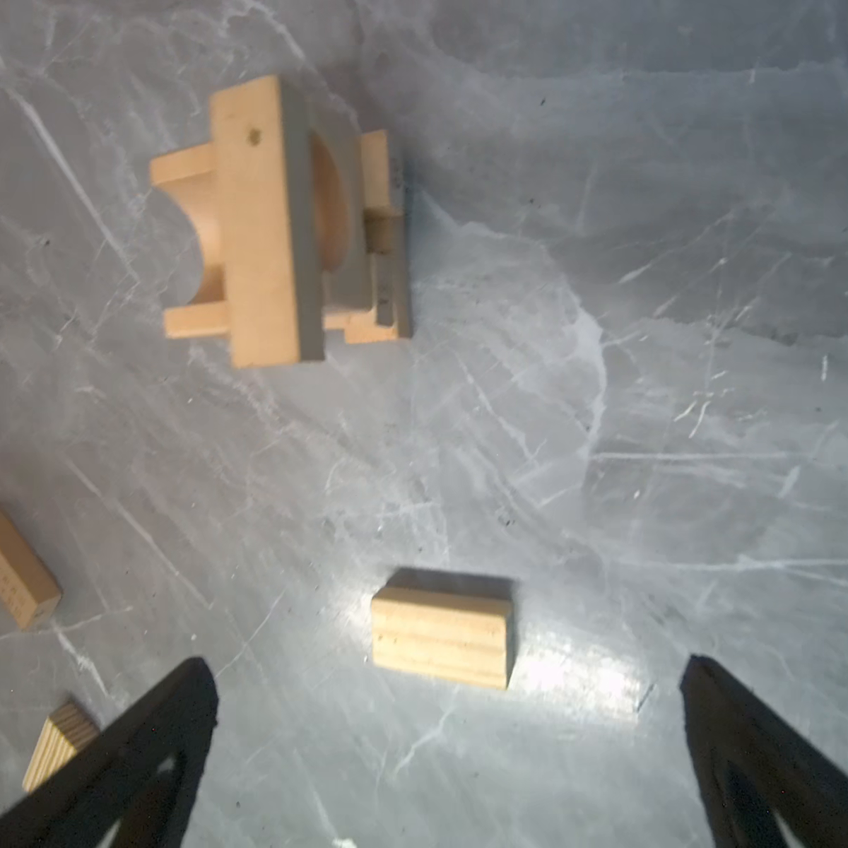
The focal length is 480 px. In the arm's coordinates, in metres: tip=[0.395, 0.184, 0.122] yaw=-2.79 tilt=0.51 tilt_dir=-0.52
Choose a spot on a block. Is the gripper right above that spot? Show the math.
Block: pixel (21, 581)
Where the gripper would land: (530, 522)
Gap right in the picture: about -0.301 m
Gap up in the picture: about -0.061 m
Picture right, in the arm's axes = (cos(yaw), sin(yaw)) = (cos(-2.79), sin(-2.79)) = (-0.939, -0.344)
Picture up, in the arm's axes = (-sin(yaw), cos(yaw)) = (0.344, -0.939)
Move = gap right * picture right + gap up * picture up = -0.301 * (-0.939, -0.344) + (-0.061) * (0.344, -0.939) = (0.262, 0.161) m
New position = tip + move = (0.395, 0.184) + (0.262, 0.161) = (0.657, 0.345) m
Length of the move = sqrt(0.262^2 + 0.161^2) = 0.308 m
Lined up (within 0.02 m)? 0.308 >= 0.02, so no
